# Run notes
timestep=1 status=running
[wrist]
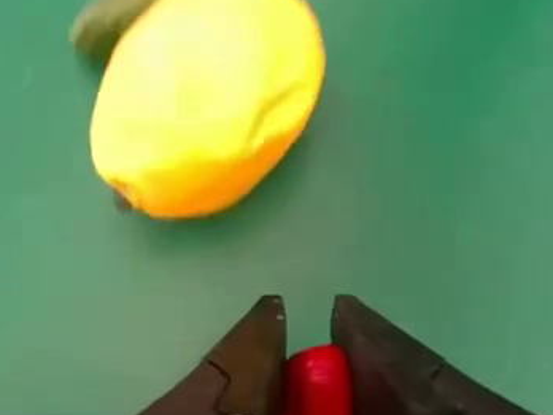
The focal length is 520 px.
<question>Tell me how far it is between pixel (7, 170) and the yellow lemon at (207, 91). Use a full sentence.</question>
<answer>distance from pixel (7, 170) to the yellow lemon at (207, 91) is roughly 7.4 centimetres</answer>
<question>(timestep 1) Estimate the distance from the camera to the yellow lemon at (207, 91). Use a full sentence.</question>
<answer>The distance from the camera to the yellow lemon at (207, 91) is 10.7 centimetres.</answer>
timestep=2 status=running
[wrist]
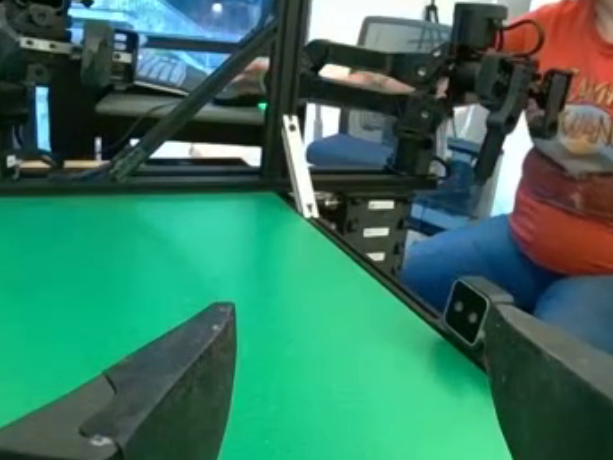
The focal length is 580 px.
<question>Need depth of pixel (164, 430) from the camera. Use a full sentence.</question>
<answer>From the viewpoint of this photo, pixel (164, 430) is 6.4 centimetres away.</answer>
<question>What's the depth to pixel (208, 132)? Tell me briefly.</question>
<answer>From the lens, pixel (208, 132) is about 100.2 centimetres away.</answer>
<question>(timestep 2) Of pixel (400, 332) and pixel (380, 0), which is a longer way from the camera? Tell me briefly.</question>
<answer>For pixel (400, 332) versus pixel (380, 0), the deeper object is pixel (380, 0).</answer>
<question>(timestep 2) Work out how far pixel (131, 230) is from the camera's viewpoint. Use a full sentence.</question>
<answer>From where the picture was taken, pixel (131, 230) is about 62.7 centimetres away.</answer>
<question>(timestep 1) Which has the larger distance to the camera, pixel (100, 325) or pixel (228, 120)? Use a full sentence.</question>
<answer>Of pixel (100, 325) and pixel (228, 120), the camera is farther from pixel (100, 325).</answer>
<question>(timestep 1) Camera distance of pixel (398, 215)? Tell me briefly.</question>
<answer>In camera coordinates, pixel (398, 215) has a depth of 14.9 centimetres.</answer>
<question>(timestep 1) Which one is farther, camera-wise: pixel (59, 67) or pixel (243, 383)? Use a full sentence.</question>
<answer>Out of pixel (59, 67) and pixel (243, 383), the one further from the camera is pixel (59, 67).</answer>
